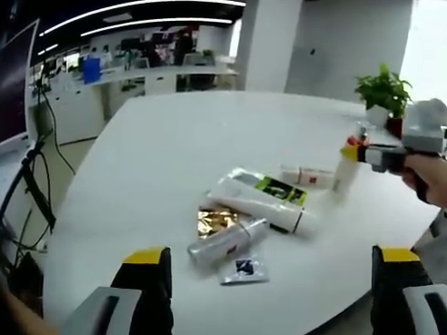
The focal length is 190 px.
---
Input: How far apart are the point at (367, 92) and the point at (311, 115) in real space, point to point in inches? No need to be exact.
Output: 15 inches
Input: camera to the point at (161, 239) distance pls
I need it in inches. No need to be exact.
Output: 10 inches
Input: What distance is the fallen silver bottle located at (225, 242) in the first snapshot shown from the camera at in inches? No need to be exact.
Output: 9 inches
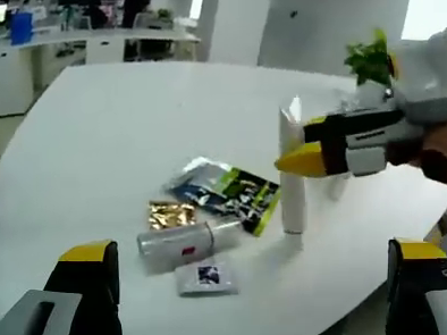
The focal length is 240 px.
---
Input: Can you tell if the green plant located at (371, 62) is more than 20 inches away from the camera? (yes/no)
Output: Yes
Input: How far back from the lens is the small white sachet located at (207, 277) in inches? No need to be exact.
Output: 9 inches
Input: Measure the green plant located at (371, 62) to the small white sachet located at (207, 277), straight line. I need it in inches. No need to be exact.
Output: 42 inches
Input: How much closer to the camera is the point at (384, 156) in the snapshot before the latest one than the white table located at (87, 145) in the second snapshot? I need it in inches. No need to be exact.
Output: 9 inches
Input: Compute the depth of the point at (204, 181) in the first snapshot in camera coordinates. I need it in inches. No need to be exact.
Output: 15 inches
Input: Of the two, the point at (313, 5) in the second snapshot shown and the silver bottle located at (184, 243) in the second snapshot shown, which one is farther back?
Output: The point at (313, 5) in the second snapshot shown
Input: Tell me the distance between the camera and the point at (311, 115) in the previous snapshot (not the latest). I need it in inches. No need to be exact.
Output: 33 inches
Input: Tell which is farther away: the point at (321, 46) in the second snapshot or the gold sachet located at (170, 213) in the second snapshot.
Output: The point at (321, 46) in the second snapshot
